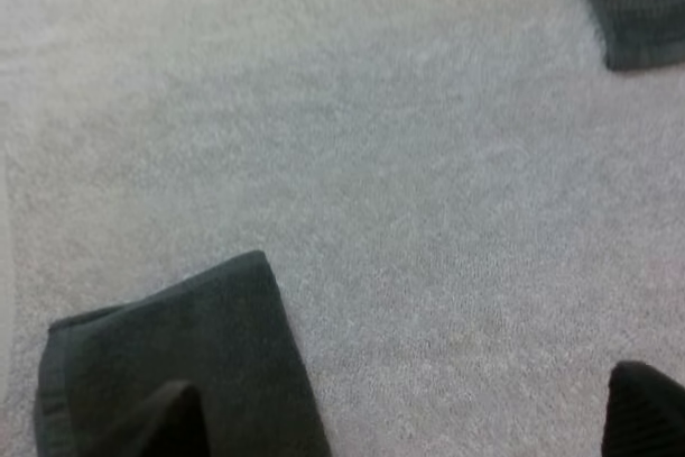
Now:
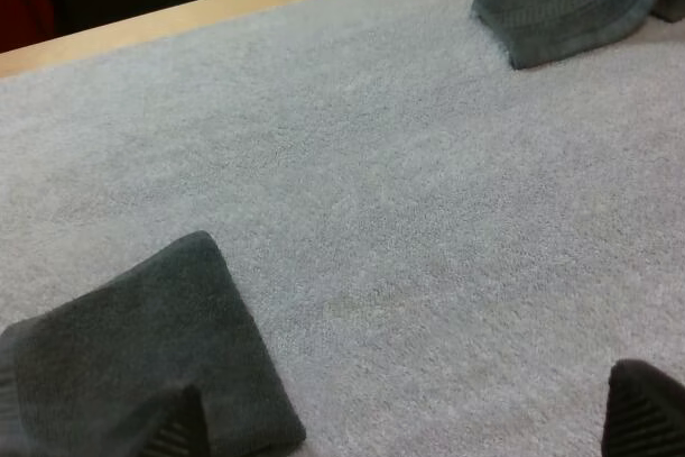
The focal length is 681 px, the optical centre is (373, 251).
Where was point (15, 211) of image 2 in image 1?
[49, 162]
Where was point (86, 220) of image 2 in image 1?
[128, 190]
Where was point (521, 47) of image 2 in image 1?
[622, 45]
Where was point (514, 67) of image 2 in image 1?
[608, 67]
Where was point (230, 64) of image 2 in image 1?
out of view
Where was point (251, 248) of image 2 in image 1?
[303, 263]
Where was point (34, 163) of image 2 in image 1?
[67, 96]
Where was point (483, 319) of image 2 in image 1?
[530, 396]
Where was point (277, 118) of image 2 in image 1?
[338, 86]
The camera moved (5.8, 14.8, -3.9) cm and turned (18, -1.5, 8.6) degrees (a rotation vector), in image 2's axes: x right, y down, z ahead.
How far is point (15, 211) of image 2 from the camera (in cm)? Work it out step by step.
Match in image 1: (49, 162)
Lens distortion: small
With the camera's turn undone = (49, 162) rotated by (-18, 1.5, -8.6) degrees = (71, 426)
Disparity in y = 426 − 211 = 215 px
Pixels from centre = 426 − 251 = 175 px
Depth = (focal length × move down − pixels from centre × move ahead) ÷ disparity = (681 × 14.8 − 175 × (-3.9)) ÷ 215 = (10078.8 − (-682.5)) ÷ 215 = 10761.3 ÷ 215 = 50.1 cm
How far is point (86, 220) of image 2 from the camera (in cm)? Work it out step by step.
Match in image 1: (128, 190)
Lens distortion: small
With the camera's turn undone = (128, 190) rotated by (-18, 1.5, -8.6) degrees = (151, 443)
Disparity in y = 443 − 220 = 223 px
Pixels from centre = 443 − 251 = 192 px
Depth = (focal length × move down − pixels from centre × move ahead) ÷ disparity = (681 × 14.8 − 192 × (-3.9)) ÷ 223 = (10078.8 − (-748.8)) ÷ 223 = 10827.6 ÷ 223 = 48.6 cm
